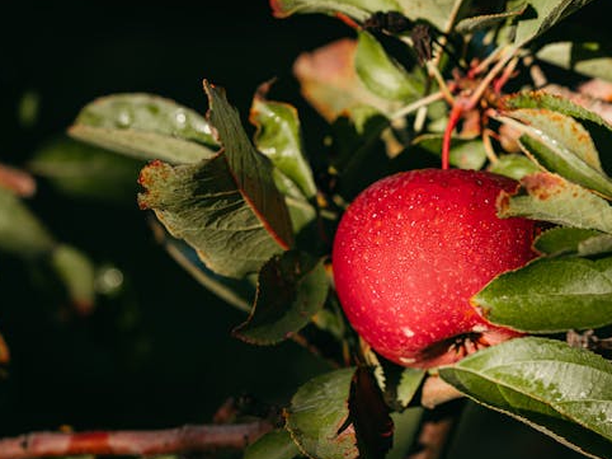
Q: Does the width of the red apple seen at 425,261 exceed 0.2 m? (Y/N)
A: N
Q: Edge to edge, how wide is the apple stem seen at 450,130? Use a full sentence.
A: The apple stem seen at 450,130 is roughly 0.003 m across.
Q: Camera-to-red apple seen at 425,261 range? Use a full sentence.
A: The camera is separated from the red apple seen at 425,261 by 0.396 m.
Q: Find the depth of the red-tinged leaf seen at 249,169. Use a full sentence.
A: The red-tinged leaf seen at 249,169 appears at a camera distance of 0.399 m.
